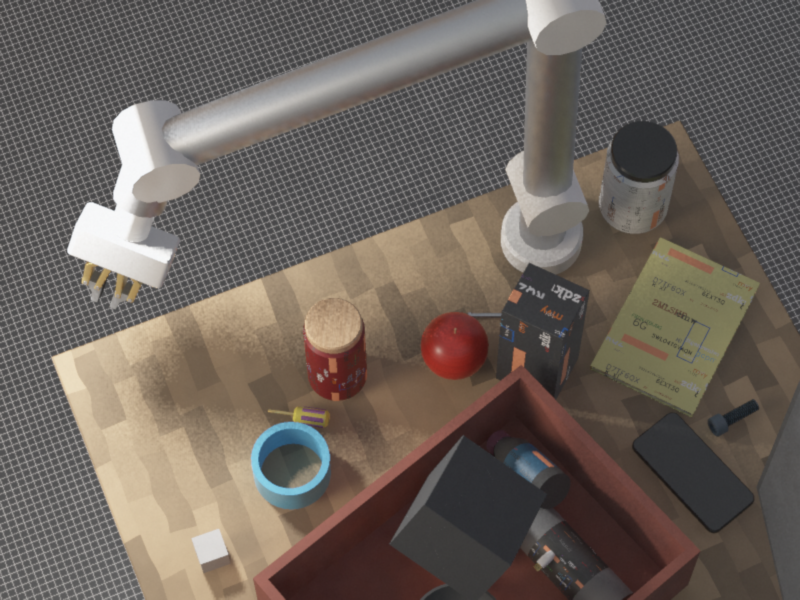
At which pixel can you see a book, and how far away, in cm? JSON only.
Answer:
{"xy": [675, 327], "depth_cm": 262.4}

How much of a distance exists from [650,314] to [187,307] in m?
0.573

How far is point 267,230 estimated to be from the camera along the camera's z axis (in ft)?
12.070

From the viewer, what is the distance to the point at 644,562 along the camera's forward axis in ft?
8.204

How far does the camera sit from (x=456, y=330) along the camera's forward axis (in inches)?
100.48

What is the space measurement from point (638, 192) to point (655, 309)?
0.495 feet

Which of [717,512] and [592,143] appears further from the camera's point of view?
[592,143]

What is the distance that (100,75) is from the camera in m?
3.817

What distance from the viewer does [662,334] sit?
262.0 cm

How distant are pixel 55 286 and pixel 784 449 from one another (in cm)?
169.4

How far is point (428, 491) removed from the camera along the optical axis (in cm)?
232.7

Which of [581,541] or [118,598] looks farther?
[118,598]

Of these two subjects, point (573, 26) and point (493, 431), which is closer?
point (573, 26)

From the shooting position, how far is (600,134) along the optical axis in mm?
3759

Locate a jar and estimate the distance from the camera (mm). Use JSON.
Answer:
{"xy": [335, 349], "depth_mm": 2461}

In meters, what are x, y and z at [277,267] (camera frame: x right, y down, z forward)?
(-0.209, -0.056, 3.648)

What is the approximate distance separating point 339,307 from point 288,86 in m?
0.326

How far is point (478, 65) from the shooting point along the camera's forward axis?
382.2 centimetres

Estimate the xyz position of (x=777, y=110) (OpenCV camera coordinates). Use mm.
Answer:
(668, -335, 3778)
